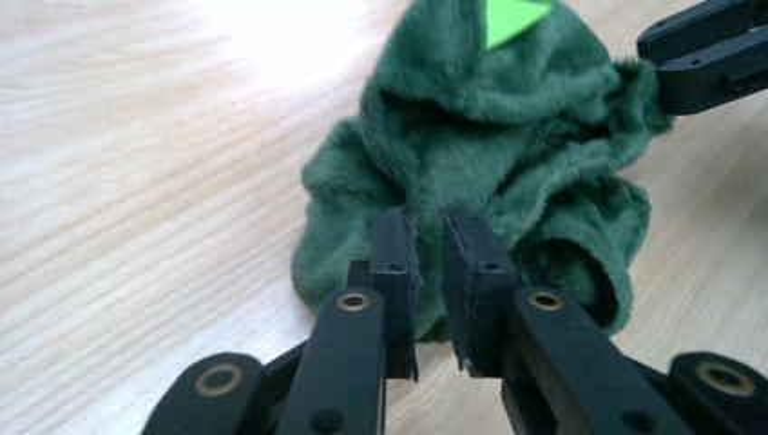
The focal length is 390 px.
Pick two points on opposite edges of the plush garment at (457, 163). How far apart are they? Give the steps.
Actual span ≈ 14.2 cm
Opposite edges: (328, 134), (651, 208)
Apparent span = √((651 - 328)² + (208 - 134)²) = 331 px
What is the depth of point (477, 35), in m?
0.133
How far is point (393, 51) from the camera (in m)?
0.136
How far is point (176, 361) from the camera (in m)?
0.150
